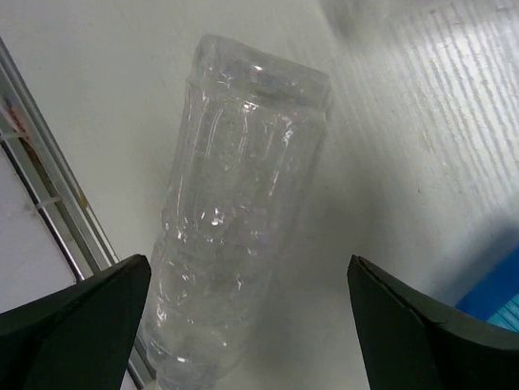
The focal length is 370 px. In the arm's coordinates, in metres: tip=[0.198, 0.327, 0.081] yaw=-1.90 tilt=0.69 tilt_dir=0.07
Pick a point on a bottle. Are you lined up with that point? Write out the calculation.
Bottle: pixel (256, 105)
Where the gripper would land if lowered vertically: (290, 223)
Error right in the image ~ -0.020 m
Error up in the image ~ 0.064 m
Image right, in the arm's axes = (cos(yaw), sin(yaw)) = (cos(-1.90), sin(-1.90)) = (-0.323, -0.946)
Image up, in the arm's axes = (-sin(yaw), cos(yaw)) = (0.946, -0.323)
Move = error right * image right + error up * image up = -0.020 * (-0.323, -0.946) + 0.064 * (0.946, -0.323) = (0.067, -0.002) m
Target = tip + move = (0.198, 0.327) + (0.067, -0.002) = (0.265, 0.325) m
Length of the move = sqrt(0.067**2 + (-0.002)**2) = 0.067 m
Lined up (within 0.02 m)? 0.067 >= 0.02, so no
